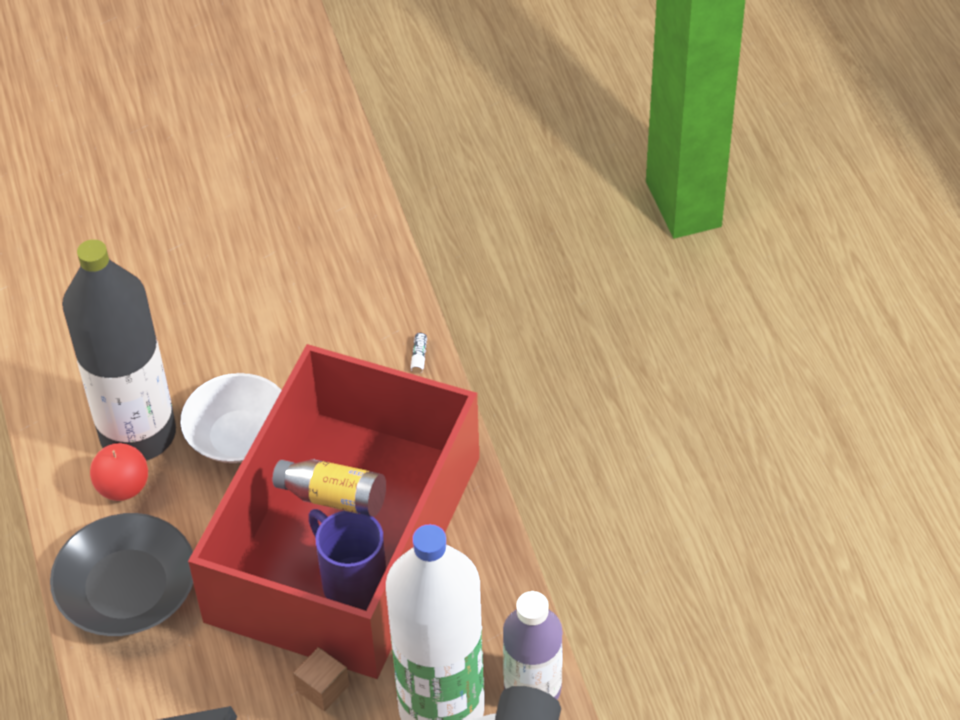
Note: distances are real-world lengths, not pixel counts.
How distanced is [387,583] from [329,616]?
15.9 cm

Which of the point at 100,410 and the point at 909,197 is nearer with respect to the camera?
the point at 100,410

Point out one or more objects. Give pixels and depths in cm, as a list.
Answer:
- bottle (436,631): 194.9 cm

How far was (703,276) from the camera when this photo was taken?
3.50 m

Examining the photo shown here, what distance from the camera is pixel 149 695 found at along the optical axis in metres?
2.16

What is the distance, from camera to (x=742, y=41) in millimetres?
3843

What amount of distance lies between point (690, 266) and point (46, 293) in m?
1.33

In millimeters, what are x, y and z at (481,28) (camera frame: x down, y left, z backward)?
(-614, -3, -3880)

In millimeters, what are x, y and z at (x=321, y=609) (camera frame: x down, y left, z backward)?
(250, 159, -2097)

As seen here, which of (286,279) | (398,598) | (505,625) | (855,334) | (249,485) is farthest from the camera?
(855,334)

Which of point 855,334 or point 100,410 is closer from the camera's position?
point 100,410

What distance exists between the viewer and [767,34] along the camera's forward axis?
385.3 centimetres

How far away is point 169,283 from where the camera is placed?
2510mm

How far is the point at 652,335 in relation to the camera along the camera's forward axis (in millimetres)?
3419

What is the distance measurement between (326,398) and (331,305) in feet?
0.56

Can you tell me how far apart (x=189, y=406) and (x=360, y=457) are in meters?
0.20

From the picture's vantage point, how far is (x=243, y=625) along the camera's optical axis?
2.19 m

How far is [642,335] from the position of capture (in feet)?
11.22
